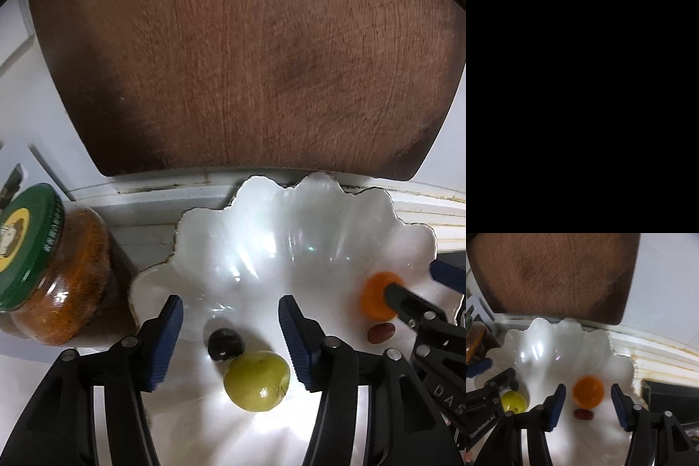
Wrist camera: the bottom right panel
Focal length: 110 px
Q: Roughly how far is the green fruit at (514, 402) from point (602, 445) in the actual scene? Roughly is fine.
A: 147 mm.
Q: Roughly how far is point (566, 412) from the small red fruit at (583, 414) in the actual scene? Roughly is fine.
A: 33 mm.
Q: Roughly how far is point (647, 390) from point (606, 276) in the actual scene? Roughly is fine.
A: 192 mm.
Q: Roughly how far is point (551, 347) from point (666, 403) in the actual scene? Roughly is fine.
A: 250 mm.
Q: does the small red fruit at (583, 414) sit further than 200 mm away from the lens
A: No.
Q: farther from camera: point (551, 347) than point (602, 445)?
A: Yes.
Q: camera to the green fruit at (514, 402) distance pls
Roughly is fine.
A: 132 mm.
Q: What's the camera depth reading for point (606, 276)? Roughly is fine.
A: 84 mm.
